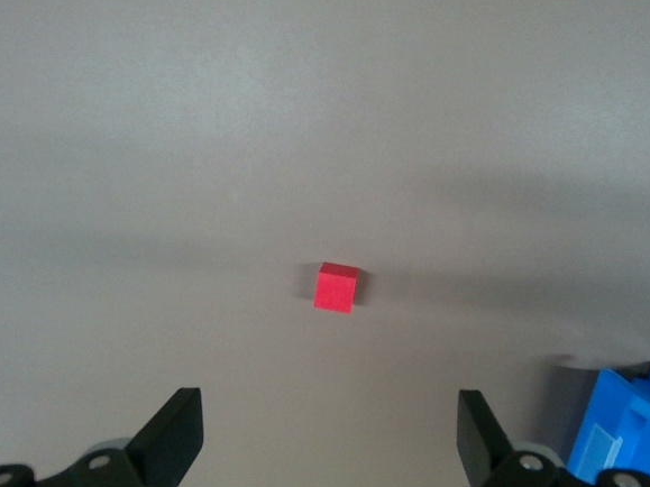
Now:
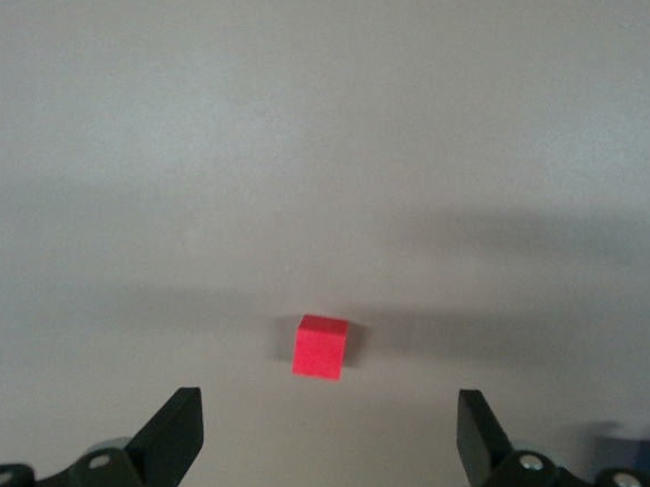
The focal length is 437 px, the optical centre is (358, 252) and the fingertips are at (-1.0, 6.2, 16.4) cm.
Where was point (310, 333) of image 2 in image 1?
[328, 277]
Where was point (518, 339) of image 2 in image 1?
[496, 286]
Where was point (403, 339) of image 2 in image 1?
[402, 283]
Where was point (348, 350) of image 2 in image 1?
[357, 291]
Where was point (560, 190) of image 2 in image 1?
[557, 162]
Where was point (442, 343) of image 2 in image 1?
[435, 288]
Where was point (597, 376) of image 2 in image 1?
[557, 318]
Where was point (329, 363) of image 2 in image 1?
[342, 301]
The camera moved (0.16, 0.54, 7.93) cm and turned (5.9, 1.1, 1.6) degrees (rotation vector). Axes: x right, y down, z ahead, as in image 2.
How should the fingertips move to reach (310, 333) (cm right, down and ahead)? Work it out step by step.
Match in image 1: (328, 277)
Lens distortion: small, but the point shifts too little to triangulate reliably
Depth by eye ≈ 31.4 cm
Right of the camera = (x - centre x) · depth / focal length = (310 - 358) · 31.4 / 437 = -3.4 cm
Down from the camera = (y - centre y) · depth / focal length = (333 - 252) · 31.4 / 437 = 5.8 cm
From the fingertips = (right, down, depth) - fingertips = (-3.4, 5.8, 31.4) - (-1.0, 6.2, 16.4) = (-2.4, -0.4, 15.0) cm
Would the fingertips close on that exact spot? no
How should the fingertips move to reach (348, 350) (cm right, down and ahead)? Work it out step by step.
Match in image 1: (357, 291)
Lens distortion: small
Without the rotation = (357, 291) rotated by (-5.9, -1.1, -1.6) degrees = (350, 337)
Disparity in y = 337 - 350 = -13 px
Pixels from centre = 337 - 252 = 85 px
Depth = (focal length · move down - pixels from centre · move ahead) / disparity = (437 · 0.54 - 85 · 7.93) / (-13) = (235.98 - 674.05) / (-13) = -438.07 / (-13) = 33.7 cm
Right of the camera = (x - centre x) · depth / focal length = (348 - 358) · 33.7 / 437 = -0.8 cm
Down from the camera = (y - centre y) · depth / focal length = (350 - 252) · 33.7 / 437 = 7.6 cm
From the fingertips = (right, down, depth) - fingertips = (-0.8, 7.6, 33.7) - (-1.0, 6.2, 16.4) = (0.2, 1.4, 17.3) cm
Would the fingertips close on that exact spot? no
